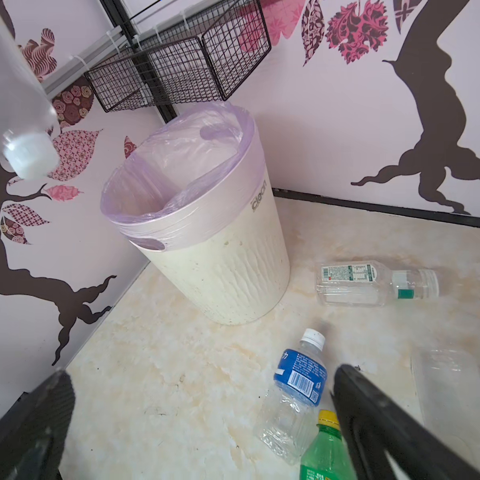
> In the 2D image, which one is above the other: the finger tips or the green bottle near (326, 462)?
The finger tips appear above the green bottle near (326, 462) in the 2D image.
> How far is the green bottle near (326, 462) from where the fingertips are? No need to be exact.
Something like 32 centimeters.
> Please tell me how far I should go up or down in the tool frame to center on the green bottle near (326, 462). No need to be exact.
You'd move 27 centimeters down.
